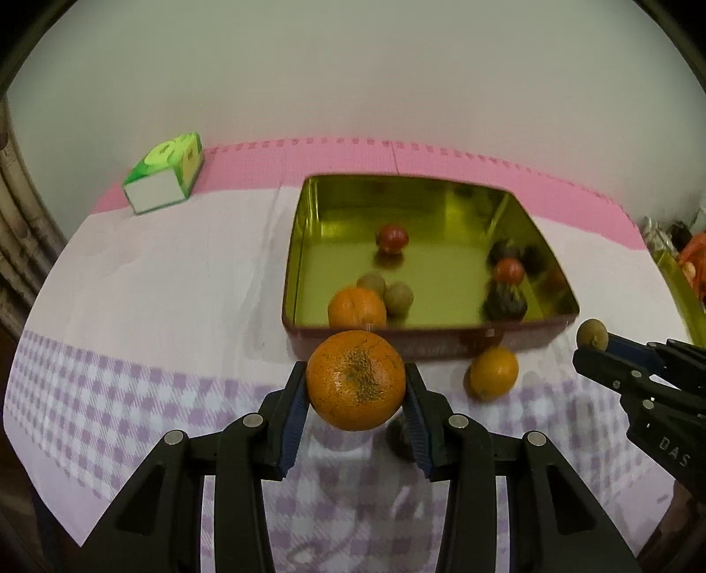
Operator: Is the large orange at pixel (355, 380) in excess of 4 centimetres from the lens? (yes/no)
Robot: yes
Operator: From this vantage point, how far off is point (373, 230)? Answer in a sentence.
Robot: The depth is 27.7 centimetres.
Operator: Is point (302, 178) at a shallower depth than point (316, 232)? (yes/no)
Robot: no
Operator: Find the distance between the large orange at pixel (355, 380) and point (373, 230). Answer in a sentence.
Robot: The distance is about 20.9 centimetres.
